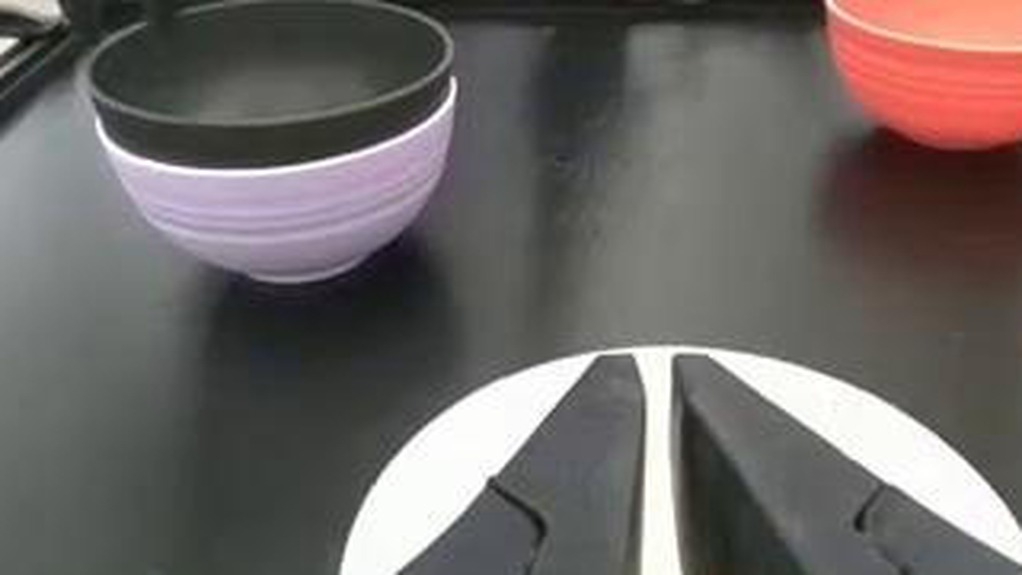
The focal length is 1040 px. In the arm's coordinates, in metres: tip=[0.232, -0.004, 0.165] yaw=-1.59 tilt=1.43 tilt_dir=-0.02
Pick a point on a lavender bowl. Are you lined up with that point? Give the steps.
Lavender bowl: pixel (285, 193)
Spot straight below the gripper: below the image
Offset right in the image ~ -0.119 m
Offset up in the image ~ 0.272 m
Image right, in the arm's axes = (cos(yaw), sin(yaw)) = (cos(-1.59), sin(-1.59)) = (-0.019, -1.000)
Image up, in the arm's axes = (-sin(yaw), cos(yaw)) = (1.000, -0.019)
Move = offset right * image right + offset up * image up = -0.119 * (-0.019, -1.000) + 0.272 * (1.000, -0.019) = (0.274, 0.114) m
Goal = tip + move = (0.232, -0.004) + (0.274, 0.114) = (0.506, 0.110) m
Distance to move = sqrt(0.274**2 + 0.114**2) = 0.297 m
Lined up (within 0.02 m)? 0.297 >= 0.02, so no
